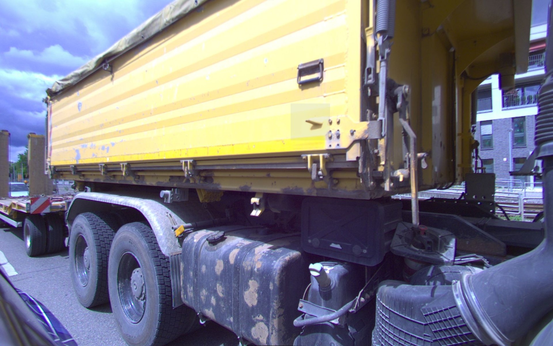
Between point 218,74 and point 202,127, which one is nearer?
point 218,74

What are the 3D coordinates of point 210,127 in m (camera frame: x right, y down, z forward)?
(-0.41, -0.29, 1.91)

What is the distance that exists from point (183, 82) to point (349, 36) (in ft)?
2.84

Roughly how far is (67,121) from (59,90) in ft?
2.05

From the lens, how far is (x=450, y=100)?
45.7 inches

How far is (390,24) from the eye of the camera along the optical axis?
1023 mm

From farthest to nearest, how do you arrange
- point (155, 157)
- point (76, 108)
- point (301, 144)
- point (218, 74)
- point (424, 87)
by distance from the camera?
1. point (76, 108)
2. point (155, 157)
3. point (301, 144)
4. point (218, 74)
5. point (424, 87)

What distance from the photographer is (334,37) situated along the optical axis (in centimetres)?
111

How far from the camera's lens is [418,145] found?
125 cm

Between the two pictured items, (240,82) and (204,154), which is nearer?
(204,154)

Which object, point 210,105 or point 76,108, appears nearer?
point 210,105

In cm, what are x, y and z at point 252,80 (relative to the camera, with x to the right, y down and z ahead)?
(-10, -46, 148)

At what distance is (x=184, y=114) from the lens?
6.78 ft

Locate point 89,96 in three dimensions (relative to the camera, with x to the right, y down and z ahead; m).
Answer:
(-1.86, -0.75, 2.92)

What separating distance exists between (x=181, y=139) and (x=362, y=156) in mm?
1405

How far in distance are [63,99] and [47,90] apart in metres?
0.72

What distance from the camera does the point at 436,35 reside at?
3.94 feet

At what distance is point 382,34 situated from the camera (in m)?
1.02

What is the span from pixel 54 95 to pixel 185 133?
3.16 m

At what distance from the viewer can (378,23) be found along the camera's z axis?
1035 millimetres

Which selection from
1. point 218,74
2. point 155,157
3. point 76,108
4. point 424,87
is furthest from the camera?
point 76,108

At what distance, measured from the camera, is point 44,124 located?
4.16m

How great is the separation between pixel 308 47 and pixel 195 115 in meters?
1.10
